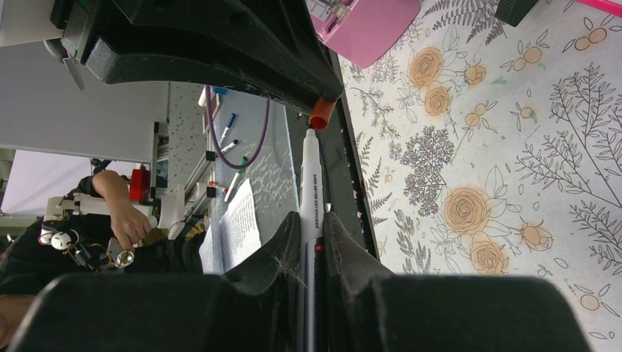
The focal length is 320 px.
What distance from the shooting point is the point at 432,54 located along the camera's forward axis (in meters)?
0.31

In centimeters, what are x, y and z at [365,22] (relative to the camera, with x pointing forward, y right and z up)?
(32.8, 5.4, 16.3)

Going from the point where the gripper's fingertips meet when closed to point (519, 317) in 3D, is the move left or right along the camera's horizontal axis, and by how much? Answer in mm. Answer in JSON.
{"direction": "right", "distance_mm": 21}

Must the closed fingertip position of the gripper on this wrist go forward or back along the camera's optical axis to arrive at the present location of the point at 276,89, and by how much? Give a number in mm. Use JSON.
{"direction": "forward", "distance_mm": 27}

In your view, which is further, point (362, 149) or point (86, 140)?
point (86, 140)

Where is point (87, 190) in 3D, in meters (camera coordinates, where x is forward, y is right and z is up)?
(0.968, -0.698, -0.033)

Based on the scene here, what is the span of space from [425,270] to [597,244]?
0.13m

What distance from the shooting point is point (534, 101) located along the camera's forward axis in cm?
23.0

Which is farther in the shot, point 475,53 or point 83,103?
point 83,103

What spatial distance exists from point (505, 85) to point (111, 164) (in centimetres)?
264.8

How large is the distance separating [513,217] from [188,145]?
2.33 metres

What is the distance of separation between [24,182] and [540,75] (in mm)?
3713

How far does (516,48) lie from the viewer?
24.4cm

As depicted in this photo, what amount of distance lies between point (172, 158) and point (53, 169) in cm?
158.5

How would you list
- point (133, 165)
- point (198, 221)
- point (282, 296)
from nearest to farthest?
point (282, 296), point (198, 221), point (133, 165)

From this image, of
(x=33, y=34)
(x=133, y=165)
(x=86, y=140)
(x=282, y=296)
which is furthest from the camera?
(x=133, y=165)

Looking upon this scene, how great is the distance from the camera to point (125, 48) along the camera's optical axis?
12.3 cm

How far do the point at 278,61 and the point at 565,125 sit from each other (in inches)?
7.77

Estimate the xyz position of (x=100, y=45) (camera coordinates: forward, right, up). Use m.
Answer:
(0.120, -0.082, 0.052)

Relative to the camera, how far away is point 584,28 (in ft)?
0.69

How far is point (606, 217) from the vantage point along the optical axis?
19.1cm

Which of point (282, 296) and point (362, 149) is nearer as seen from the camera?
point (282, 296)

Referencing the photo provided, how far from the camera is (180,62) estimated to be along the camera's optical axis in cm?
14.1

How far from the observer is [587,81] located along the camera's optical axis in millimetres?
205

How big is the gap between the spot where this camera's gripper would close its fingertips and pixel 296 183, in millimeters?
343

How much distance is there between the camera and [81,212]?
910mm

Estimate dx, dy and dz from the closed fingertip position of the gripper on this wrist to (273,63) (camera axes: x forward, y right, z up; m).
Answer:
(0.007, -0.019, 0.076)
